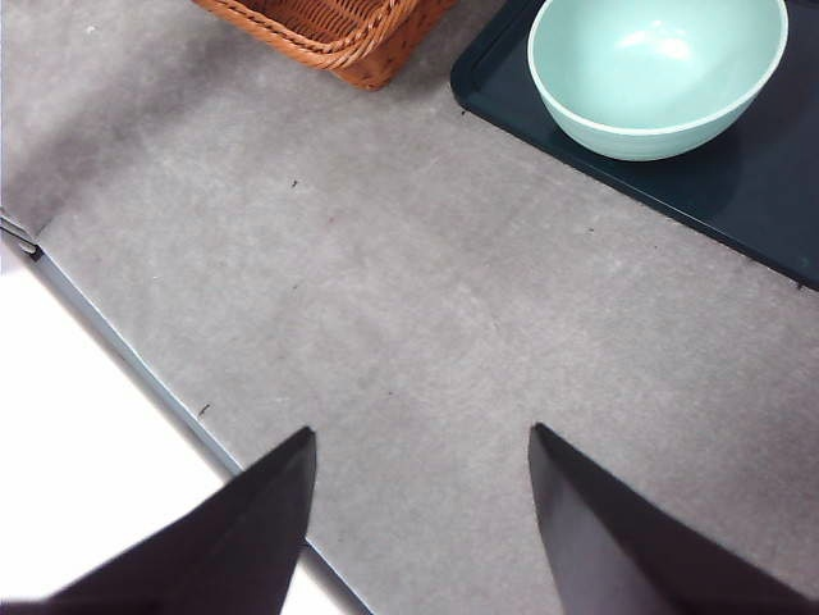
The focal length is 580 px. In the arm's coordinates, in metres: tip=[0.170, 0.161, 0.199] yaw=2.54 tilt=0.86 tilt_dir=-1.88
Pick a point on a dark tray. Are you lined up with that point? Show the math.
Dark tray: at (746, 188)
Spot straight below the gripper: (535, 521)
Gap right in the image ≈ 0.123 m
Gap up in the image ≈ 0.161 m
Image right, in the arm's axes = (cos(yaw), sin(yaw)) = (cos(2.54), sin(2.54)) = (-0.824, 0.566)
Image up, in the arm's axes = (-sin(yaw), cos(yaw)) = (-0.566, -0.824)
Move = gap right * image right + gap up * image up = 0.123 * (-0.824, 0.566) + 0.161 * (-0.566, -0.824) = (-0.192, -0.063) m
New position = tip + move = (0.170, 0.161) + (-0.192, -0.063) = (-0.022, 0.098) m
Length of the move = sqrt((-0.192)^2 + (-0.063)^2) = 0.202 m
Lined up (within 0.02 m)? 0.202 >= 0.02, so no
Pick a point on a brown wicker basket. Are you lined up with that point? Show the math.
Brown wicker basket: at (360, 39)
Spot straight below the gripper: (535, 521)
Gap right in the image ≈ -0.070 m
Gap up in the image ≈ 0.257 m
Image right, in the arm's axes = (cos(yaw), sin(yaw)) = (cos(2.54), sin(2.54)) = (-0.824, 0.566)
Image up, in the arm's axes = (-sin(yaw), cos(yaw)) = (-0.566, -0.824)
Move = gap right * image right + gap up * image up = -0.070 * (-0.824, 0.566) + 0.257 * (-0.566, -0.824) = (-0.088, -0.251) m
New position = tip + move = (0.170, 0.161) + (-0.088, -0.251) = (0.082, -0.090) m
Length of the move = sqrt((-0.088)^2 + (-0.251)^2) = 0.266 m
Lined up (within 0.02 m)? 0.266 >= 0.02, so no
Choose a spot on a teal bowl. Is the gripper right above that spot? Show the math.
Teal bowl: at (641, 80)
Spot straight below the gripper: (535, 521)
Gap right in the image ≈ 0.082 m
Gap up in the image ≈ 0.242 m
Image right, in the arm's axes = (cos(yaw), sin(yaw)) = (cos(2.54), sin(2.54)) = (-0.824, 0.566)
Image up, in the arm's axes = (-sin(yaw), cos(yaw)) = (-0.566, -0.824)
Move = gap right * image right + gap up * image up = 0.082 * (-0.824, 0.566) + 0.242 * (-0.566, -0.824) = (-0.205, -0.153) m
New position = tip + move = (0.170, 0.161) + (-0.205, -0.153) = (-0.035, 0.008) m
Length of the move = sqrt((-0.205)^2 + (-0.153)^2) = 0.256 m
Lined up (within 0.02 m)? 0.256 >= 0.02, so no
